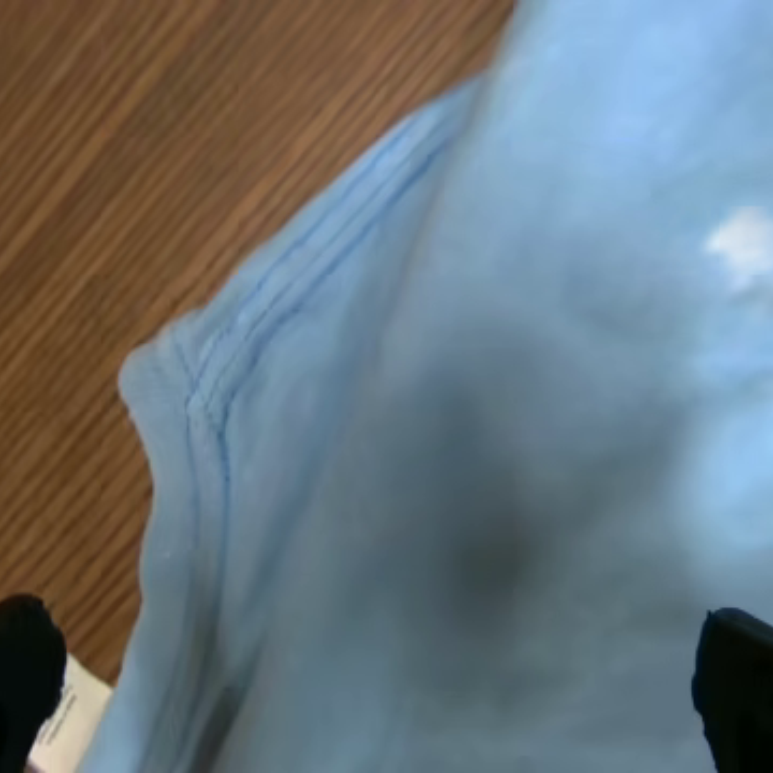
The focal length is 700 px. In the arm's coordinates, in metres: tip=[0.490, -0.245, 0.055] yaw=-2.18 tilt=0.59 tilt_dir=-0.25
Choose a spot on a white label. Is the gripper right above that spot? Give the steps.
White label: at (63, 737)
Spot straight below the gripper: (428, 570)
Error right in the image ≈ -0.087 m
Error up in the image ≈ -0.043 m
Image right, in the arm's axes = (cos(yaw), sin(yaw)) = (cos(-2.18), sin(-2.18)) = (-0.572, -0.820)
Image up, in the arm's axes = (-sin(yaw), cos(yaw)) = (0.820, -0.572)
Move = error right × image right + error up × image up = -0.087 × (-0.572, -0.820) + (-0.043) × (0.820, -0.572) = (0.015, 0.096) m
New position = tip + move = (0.490, -0.245) + (0.015, 0.096) = (0.505, -0.149) m
Length of the move = √(0.015² + 0.096²) = 0.097 m
Lined up (within 0.02 m)? 0.097 ≥ 0.02, so no
